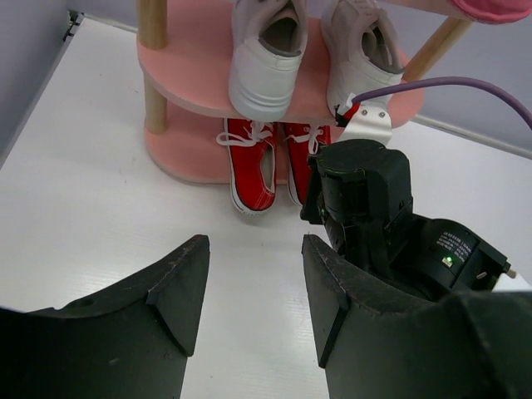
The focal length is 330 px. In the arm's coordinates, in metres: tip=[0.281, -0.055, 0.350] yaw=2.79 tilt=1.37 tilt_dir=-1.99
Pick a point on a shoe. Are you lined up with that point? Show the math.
Shoe: at (270, 29)
Where the gripper would land if lowered straight down: (192, 325)
Offset right in the image ≈ 0.032 m
Offset up in the image ≈ 0.262 m
Image right, in the arm's axes = (cos(yaw), sin(yaw)) = (cos(2.79), sin(2.79)) = (-0.939, 0.344)
Image up, in the arm's axes = (-sin(yaw), cos(yaw)) = (-0.344, -0.939)
Move = offset right * image right + offset up * image up = 0.032 * (-0.939, 0.344) + 0.262 * (-0.344, -0.939) = (-0.120, -0.235) m
Goal = tip + move = (0.281, -0.055) + (-0.120, -0.235) = (0.161, -0.290) m
Distance to move = sqrt((-0.120)^2 + (-0.235)^2) = 0.264 m
Lined up (within 0.02 m)? 0.264 >= 0.02, so no
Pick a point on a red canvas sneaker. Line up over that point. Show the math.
Red canvas sneaker: at (305, 137)
Where the gripper would land if lowered straight down: (192, 325)
Offset right in the image ≈ 0.133 m
Offset up in the image ≈ 0.259 m
Image right, in the arm's axes = (cos(yaw), sin(yaw)) = (cos(2.79), sin(2.79)) = (-0.939, 0.344)
Image up, in the arm's axes = (-sin(yaw), cos(yaw)) = (-0.344, -0.939)
Move = offset right * image right + offset up * image up = 0.133 * (-0.939, 0.344) + 0.259 * (-0.344, -0.939) = (-0.214, -0.197) m
Goal = tip + move = (0.281, -0.055) + (-0.214, -0.197) = (0.067, -0.252) m
Distance to move = sqrt((-0.214)^2 + (-0.197)^2) = 0.291 m
Lined up already (within 0.02 m)? 0.291 >= 0.02, so no
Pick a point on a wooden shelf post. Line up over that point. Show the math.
Wooden shelf post: at (152, 35)
Where the gripper would land if lowered straight down: (192, 325)
Offset right in the image ≈ -0.087 m
Offset up in the image ≈ 0.266 m
Image right, in the arm's axes = (cos(yaw), sin(yaw)) = (cos(2.79), sin(2.79)) = (-0.939, 0.344)
Image up, in the arm's axes = (-sin(yaw), cos(yaw)) = (-0.344, -0.939)
Move = offset right * image right + offset up * image up = -0.087 * (-0.939, 0.344) + 0.266 * (-0.344, -0.939) = (-0.010, -0.280) m
Goal = tip + move = (0.281, -0.055) + (-0.010, -0.280) = (0.271, -0.335) m
Distance to move = sqrt((-0.010)^2 + (-0.280)^2) = 0.280 m
Lined up already (within 0.02 m)? 0.280 >= 0.02, so no
